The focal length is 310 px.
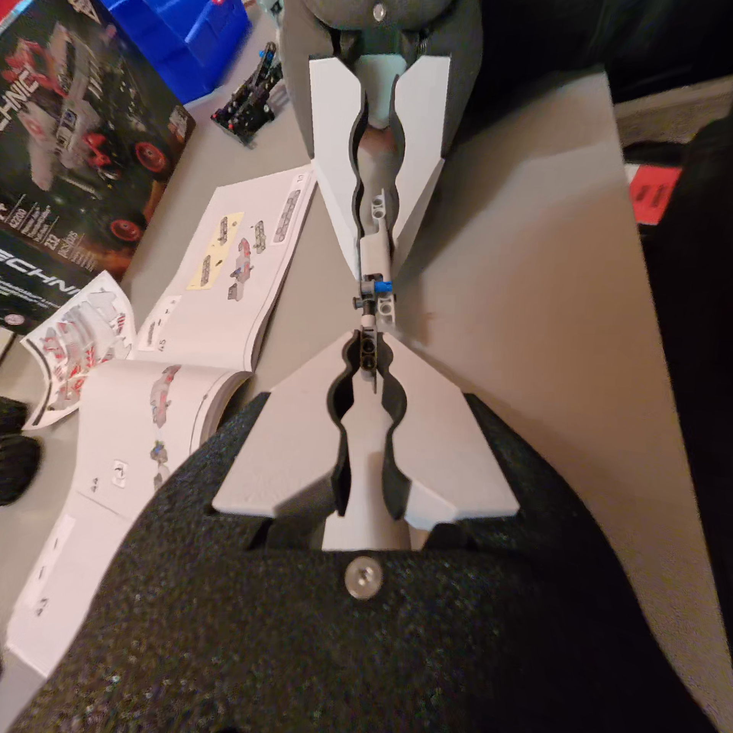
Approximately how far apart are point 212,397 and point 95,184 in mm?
282

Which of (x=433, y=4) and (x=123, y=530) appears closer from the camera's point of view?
(x=433, y=4)

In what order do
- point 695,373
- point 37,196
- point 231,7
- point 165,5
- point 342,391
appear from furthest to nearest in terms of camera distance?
point 165,5
point 231,7
point 37,196
point 695,373
point 342,391

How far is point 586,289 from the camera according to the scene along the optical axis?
0.151 meters

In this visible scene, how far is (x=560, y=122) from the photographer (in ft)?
0.638

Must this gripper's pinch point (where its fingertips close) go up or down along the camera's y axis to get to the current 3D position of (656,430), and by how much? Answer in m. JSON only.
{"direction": "down", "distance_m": 0.040}

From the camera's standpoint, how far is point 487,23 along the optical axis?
0.179 metres

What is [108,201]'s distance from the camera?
0.306 meters

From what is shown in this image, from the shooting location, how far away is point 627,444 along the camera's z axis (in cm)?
12.3

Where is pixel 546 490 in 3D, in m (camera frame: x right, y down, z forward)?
(0.040, 0.028, 0.068)

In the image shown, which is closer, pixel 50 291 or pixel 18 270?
pixel 18 270

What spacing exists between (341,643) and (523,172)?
23.9 cm

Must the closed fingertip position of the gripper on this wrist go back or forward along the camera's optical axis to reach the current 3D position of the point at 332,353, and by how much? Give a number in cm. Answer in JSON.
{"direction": "back", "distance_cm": 3.7}

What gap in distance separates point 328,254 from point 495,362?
14.1 cm

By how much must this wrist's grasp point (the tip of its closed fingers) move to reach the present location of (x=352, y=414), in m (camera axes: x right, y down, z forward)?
(-0.008, 0.041, 0.017)

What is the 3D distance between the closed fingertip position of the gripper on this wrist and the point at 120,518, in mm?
196

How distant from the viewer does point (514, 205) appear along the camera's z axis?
184 millimetres

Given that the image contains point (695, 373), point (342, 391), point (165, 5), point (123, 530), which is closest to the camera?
point (342, 391)

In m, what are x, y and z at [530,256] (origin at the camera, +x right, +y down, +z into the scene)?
(0.090, -0.060, 0.168)

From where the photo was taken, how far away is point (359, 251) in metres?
0.168

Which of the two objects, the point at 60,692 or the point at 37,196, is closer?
the point at 60,692

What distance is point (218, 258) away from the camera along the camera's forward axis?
26.9 centimetres

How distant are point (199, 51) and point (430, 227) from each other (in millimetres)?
440

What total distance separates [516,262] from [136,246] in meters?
0.373

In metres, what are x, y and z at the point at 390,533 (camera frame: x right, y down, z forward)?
(0.011, 0.076, 0.141)

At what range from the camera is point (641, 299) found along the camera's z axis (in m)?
0.140

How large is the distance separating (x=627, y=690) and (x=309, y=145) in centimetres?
20.2
